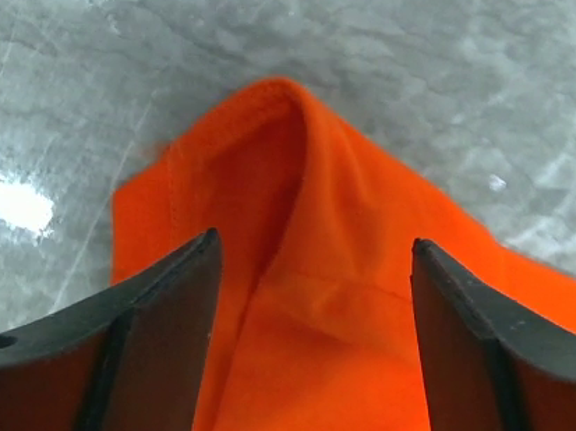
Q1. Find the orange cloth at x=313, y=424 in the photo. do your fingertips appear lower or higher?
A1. higher

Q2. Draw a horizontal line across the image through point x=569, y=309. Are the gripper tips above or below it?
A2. above

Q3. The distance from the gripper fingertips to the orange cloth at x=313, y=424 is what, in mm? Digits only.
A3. 109

